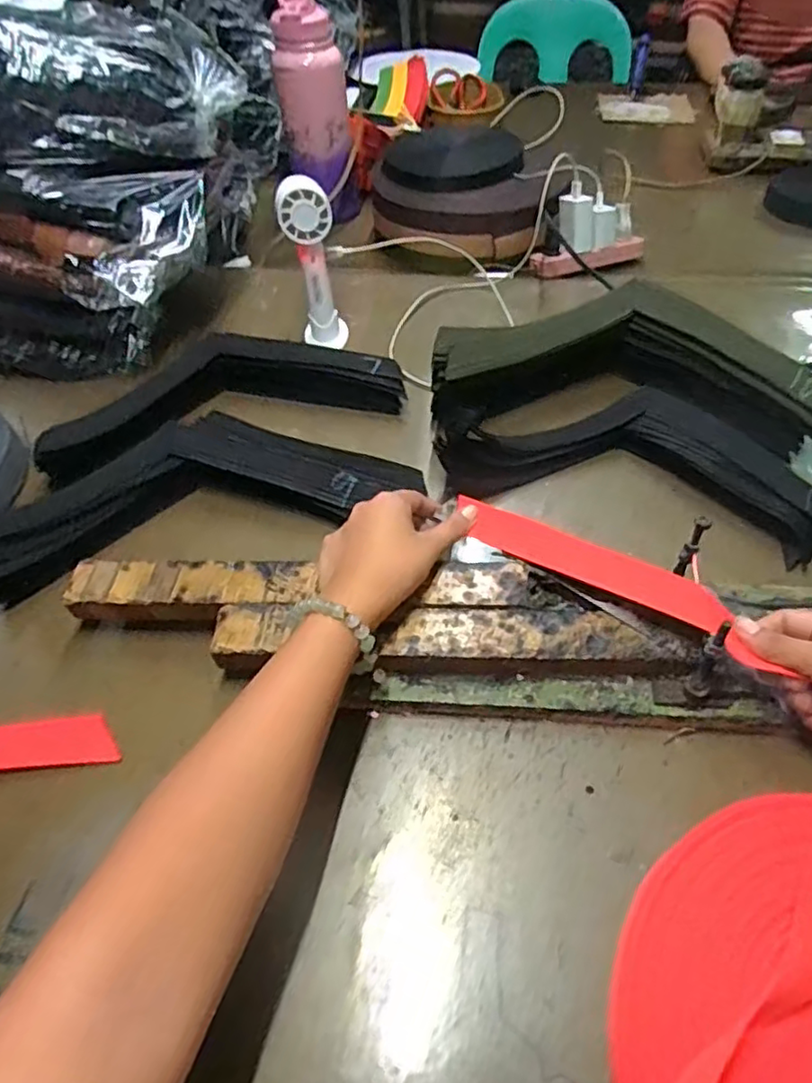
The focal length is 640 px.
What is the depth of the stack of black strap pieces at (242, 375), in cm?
60.5
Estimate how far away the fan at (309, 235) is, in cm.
66.0
